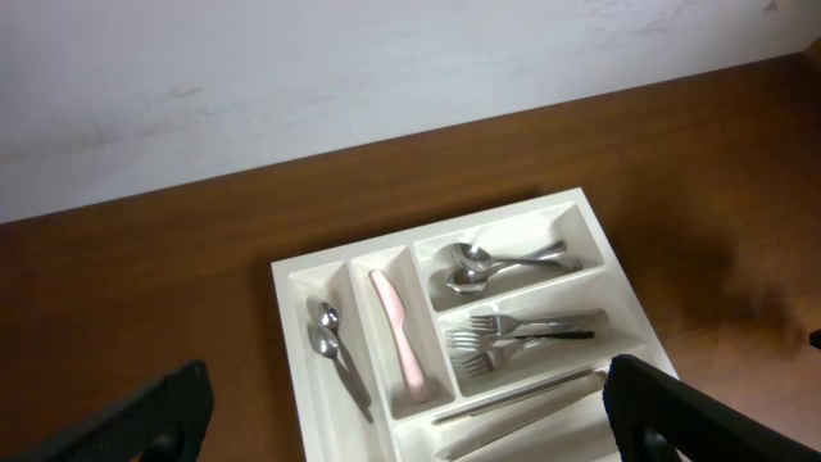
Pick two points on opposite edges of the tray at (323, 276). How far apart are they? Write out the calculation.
Physical size ≈ 43.5 cm
Opposite edges: (292, 376), (633, 292)
Size in the image = √((633 - 292)² + (376 - 292)²) = 351 px
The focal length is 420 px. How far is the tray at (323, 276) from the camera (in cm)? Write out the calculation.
Depth = focal length × physical size / size in the image = 420 × 43.5 / 351 = 52.1 cm
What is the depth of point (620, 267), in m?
0.547
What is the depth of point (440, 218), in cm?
61.5
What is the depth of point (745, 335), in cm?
56.8
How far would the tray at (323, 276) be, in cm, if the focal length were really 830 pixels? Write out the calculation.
Depth = focal length × physical size / size in the image = 830 × 43.5 / 351 = 102.9 cm
